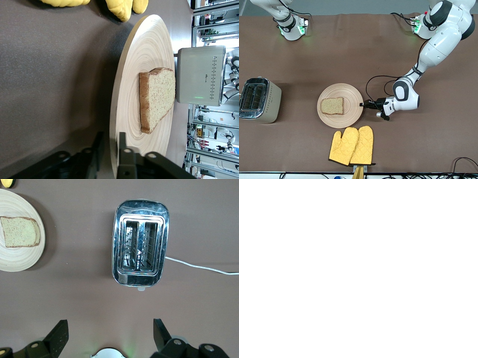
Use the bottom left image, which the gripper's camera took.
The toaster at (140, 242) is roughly 0.15m across.
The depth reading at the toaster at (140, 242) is 0.41m.
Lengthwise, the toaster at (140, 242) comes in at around 0.24m.
